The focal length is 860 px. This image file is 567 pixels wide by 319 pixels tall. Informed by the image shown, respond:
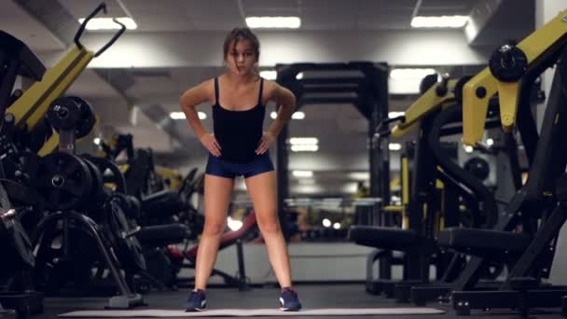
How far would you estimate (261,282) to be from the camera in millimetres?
8523

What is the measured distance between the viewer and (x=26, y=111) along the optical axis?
488cm

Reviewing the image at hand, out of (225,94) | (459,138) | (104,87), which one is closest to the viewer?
(225,94)

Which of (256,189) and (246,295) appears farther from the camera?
(246,295)

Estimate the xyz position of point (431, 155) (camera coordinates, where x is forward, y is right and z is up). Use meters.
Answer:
(5.31, 0.91, 0.03)

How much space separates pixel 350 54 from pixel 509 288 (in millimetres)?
6171

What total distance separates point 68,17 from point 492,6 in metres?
4.30

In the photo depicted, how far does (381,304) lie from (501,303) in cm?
123

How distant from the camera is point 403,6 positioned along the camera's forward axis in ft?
28.6

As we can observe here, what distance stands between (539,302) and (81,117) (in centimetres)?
270

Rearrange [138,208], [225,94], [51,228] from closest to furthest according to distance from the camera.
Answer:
[225,94], [51,228], [138,208]

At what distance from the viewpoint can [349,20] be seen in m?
9.32

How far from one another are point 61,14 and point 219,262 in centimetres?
306

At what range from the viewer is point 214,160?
152 inches

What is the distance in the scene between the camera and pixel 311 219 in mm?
14469

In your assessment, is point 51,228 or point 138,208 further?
point 138,208

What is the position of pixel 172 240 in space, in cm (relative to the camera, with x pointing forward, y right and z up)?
(592, -76, -56)

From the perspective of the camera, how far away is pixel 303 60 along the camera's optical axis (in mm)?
9656

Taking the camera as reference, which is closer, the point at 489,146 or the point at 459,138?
the point at 489,146

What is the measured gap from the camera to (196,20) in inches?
360

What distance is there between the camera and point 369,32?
9711mm

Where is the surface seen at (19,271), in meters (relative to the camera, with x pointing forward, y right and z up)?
(3.79, -1.17, -0.50)

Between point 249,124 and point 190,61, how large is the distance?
6.10m
